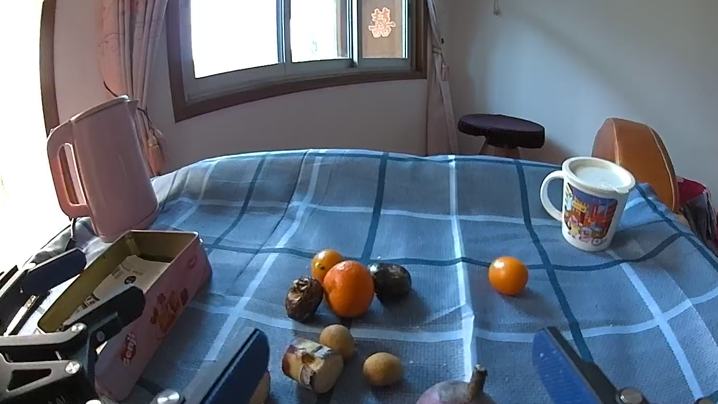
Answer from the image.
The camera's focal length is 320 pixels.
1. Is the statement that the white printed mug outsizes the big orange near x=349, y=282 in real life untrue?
no
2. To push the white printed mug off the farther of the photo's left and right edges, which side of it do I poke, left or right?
right
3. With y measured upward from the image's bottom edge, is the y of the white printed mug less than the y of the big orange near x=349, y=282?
no
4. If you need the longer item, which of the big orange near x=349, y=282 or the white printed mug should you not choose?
the big orange
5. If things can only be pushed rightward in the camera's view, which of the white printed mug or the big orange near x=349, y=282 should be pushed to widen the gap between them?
the white printed mug
